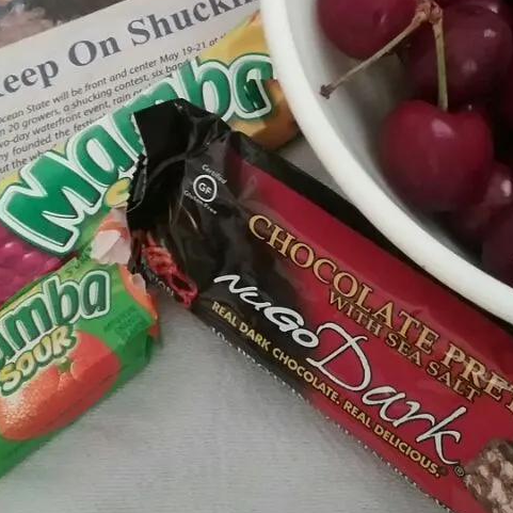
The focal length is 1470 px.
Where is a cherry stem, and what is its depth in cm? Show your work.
Position in the image: (387, 49)
Edge pixels: (323, 97), (435, 4)
Size in pixels = √((435 − 323)² + (97 − 4)²) = 146 px
Actual size ≈ 2.9 cm
Distance from the camera = focal length × actual size / size in pixels = 1470 × 2.9 / 146 = 29.2 cm
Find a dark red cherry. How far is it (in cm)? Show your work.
Position in the image: (434, 155)
Edge pixels: (380, 127), (485, 179)
Size in pixels = √((485 − 380)² + (179 − 127)²) = 117 px
Actual size ≈ 2.4 cm
Distance from the camera = focal length × actual size / size in pixels = 1470 × 2.4 / 117 = 30.2 cm
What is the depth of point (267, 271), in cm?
33.2
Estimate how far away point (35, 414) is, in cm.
34.0
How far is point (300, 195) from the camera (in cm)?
32.6
